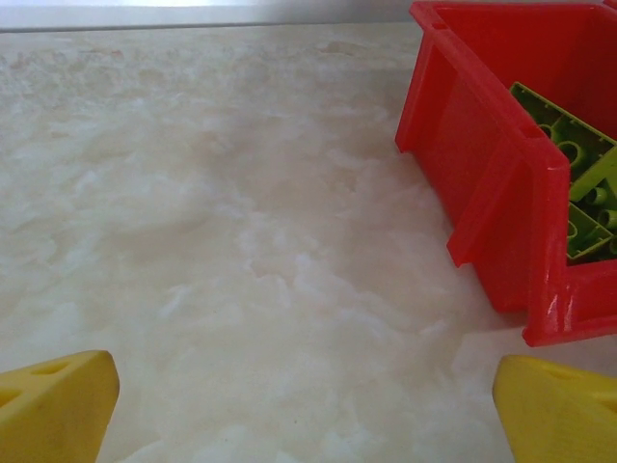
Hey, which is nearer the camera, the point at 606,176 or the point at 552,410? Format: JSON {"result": "point at 552,410"}
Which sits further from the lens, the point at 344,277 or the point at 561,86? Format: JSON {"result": "point at 561,86"}
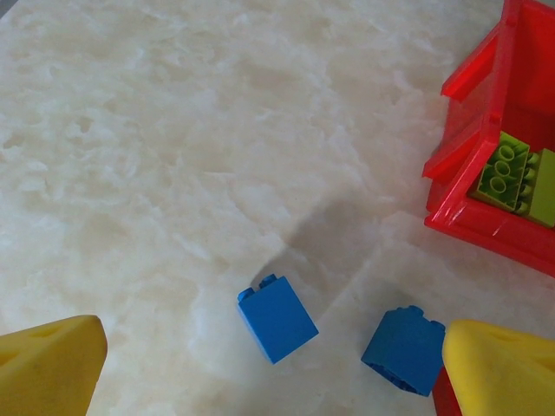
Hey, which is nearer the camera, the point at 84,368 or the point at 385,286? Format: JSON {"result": "point at 84,368"}
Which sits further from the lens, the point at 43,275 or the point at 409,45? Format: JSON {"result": "point at 409,45"}
